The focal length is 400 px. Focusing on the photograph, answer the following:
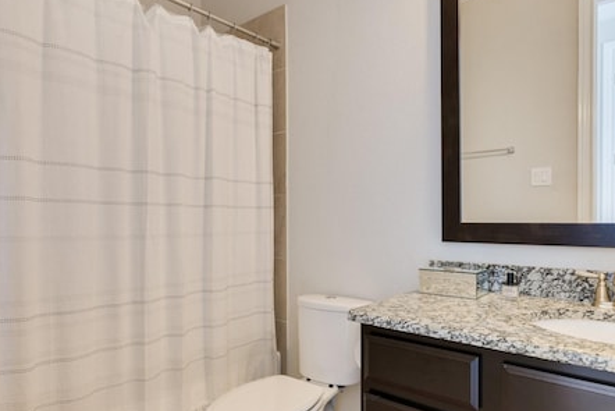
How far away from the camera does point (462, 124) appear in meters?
1.44

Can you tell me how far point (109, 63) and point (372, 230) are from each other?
118cm

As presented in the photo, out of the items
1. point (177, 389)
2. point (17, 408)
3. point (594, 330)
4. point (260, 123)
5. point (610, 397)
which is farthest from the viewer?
point (260, 123)

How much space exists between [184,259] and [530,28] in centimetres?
156

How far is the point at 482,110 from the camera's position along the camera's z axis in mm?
1406

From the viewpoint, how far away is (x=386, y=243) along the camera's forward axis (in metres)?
1.67

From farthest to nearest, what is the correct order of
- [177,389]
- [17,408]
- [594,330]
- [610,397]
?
1. [177,389]
2. [17,408]
3. [594,330]
4. [610,397]

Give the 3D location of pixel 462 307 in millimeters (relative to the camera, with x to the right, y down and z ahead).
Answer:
(474, 310, 1157)

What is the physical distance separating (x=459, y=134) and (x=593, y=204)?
0.50 metres

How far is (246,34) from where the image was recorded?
2160mm

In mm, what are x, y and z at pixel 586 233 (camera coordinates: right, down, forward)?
(850, 85, 1134)

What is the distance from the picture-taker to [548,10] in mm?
1281

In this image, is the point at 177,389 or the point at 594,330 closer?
the point at 594,330

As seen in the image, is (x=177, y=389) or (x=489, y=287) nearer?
(x=489, y=287)

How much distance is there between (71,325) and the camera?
1.45 metres

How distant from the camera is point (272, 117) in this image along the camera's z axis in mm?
2126

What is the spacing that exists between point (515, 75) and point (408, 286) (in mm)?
866

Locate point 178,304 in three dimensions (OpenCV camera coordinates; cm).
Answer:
(-52, 41, 170)

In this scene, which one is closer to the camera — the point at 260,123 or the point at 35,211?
the point at 35,211

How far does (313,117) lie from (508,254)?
1.09 m

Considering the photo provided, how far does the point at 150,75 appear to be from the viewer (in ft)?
5.47

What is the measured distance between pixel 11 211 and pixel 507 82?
5.45ft

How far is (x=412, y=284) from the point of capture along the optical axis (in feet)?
5.17
